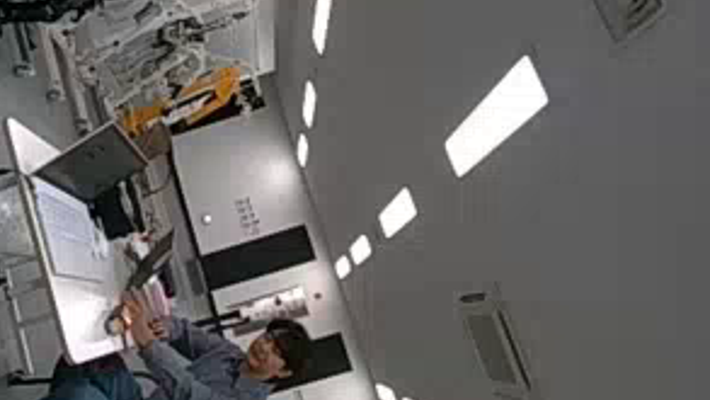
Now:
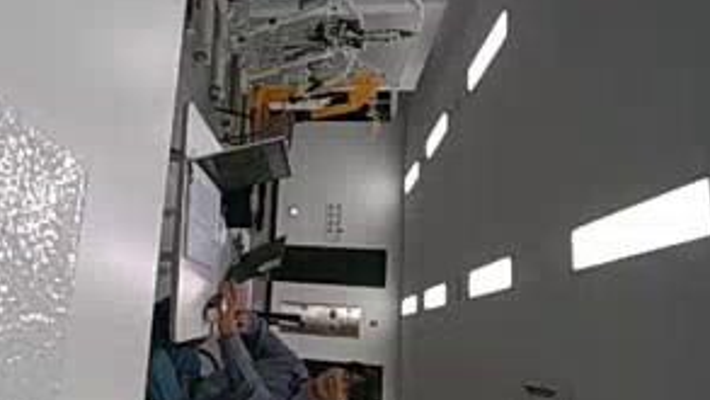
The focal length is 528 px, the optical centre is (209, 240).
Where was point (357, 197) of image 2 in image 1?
[260, 185]
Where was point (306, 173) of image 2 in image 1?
[203, 178]
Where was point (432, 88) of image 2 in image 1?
[290, 64]
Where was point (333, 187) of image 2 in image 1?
[234, 184]
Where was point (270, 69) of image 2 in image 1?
[131, 89]
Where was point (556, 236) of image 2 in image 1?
[432, 152]
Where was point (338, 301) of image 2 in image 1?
[278, 288]
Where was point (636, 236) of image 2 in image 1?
[494, 126]
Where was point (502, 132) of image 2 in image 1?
[359, 79]
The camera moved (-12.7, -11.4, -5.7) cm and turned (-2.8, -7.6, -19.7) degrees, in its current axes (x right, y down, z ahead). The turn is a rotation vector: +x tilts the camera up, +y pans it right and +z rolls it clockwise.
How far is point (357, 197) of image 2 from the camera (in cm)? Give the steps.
Same point in image 1: (260, 185)
Lens distortion: small
Corrected for the turn = (260, 185) rotated by (2.8, 7.6, 19.7) degrees = (352, 191)
Disparity in y = 191 - 197 = -6 px, too small to triangulate
Estimated depth ≈ 997.2 cm
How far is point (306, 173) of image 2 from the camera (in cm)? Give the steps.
Same point in image 1: (203, 178)
Lens distortion: small
Corrected for the turn = (203, 178) rotated by (2.8, 7.6, 19.7) degrees = (298, 165)
Disparity in x = 298 - 306 = -8 px, too small to triangulate
Estimated depth ≈ 1019.9 cm
